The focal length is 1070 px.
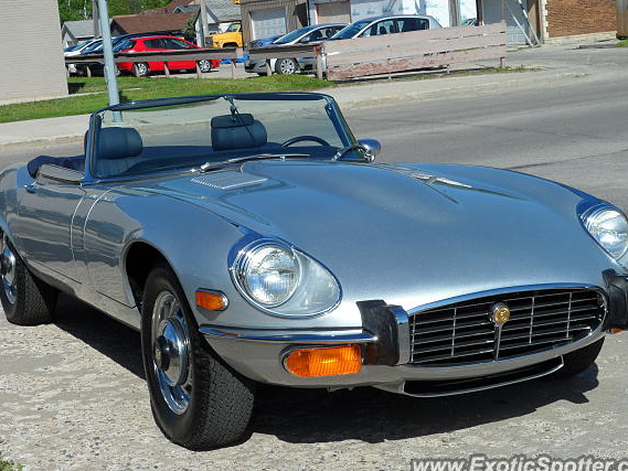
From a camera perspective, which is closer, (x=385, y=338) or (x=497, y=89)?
(x=385, y=338)

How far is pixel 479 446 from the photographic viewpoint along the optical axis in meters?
4.03

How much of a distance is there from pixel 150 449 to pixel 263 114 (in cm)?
225

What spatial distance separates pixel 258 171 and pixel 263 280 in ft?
4.14

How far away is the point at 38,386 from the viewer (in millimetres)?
5176

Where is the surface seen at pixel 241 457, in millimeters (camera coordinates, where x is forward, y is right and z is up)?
(4065, -275, -839)

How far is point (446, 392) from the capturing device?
156 inches

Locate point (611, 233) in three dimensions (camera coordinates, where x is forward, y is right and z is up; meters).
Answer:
(4.53, 1.26, 0.01)

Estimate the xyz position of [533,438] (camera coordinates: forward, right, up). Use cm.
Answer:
(409, 84, -78)

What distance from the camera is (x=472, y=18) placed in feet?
172

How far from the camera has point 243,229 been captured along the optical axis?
4.04 metres

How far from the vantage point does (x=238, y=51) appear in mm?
31051

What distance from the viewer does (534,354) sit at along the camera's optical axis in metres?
3.99

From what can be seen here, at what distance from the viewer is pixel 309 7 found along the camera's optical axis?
57.5 meters

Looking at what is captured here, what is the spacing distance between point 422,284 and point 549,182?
150 centimetres

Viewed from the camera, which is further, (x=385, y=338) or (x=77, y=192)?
(x=77, y=192)

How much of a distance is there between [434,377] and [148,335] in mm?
1230

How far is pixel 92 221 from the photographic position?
4.90 m

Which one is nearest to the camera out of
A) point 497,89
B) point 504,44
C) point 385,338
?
point 385,338

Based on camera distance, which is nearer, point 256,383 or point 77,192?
point 256,383

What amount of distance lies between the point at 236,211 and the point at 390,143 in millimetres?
10804

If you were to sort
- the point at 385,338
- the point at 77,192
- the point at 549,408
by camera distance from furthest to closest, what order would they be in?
1. the point at 77,192
2. the point at 549,408
3. the point at 385,338

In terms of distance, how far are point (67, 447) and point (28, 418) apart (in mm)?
479
